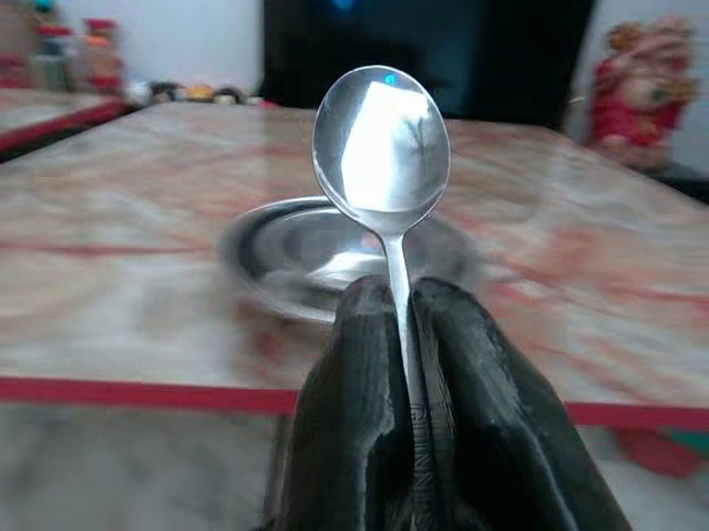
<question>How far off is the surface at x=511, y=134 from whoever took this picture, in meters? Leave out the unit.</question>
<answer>0.855</answer>
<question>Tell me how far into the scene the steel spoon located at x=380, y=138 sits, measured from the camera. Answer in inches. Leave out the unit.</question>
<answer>5.0</answer>
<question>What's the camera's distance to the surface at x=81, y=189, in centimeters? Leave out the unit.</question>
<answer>46.3</answer>
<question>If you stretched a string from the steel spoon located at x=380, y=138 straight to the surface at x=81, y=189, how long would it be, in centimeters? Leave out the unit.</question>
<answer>44.6</answer>
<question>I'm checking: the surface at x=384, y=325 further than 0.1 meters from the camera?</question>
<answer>No</answer>
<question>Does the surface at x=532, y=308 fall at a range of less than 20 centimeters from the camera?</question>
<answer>No</answer>
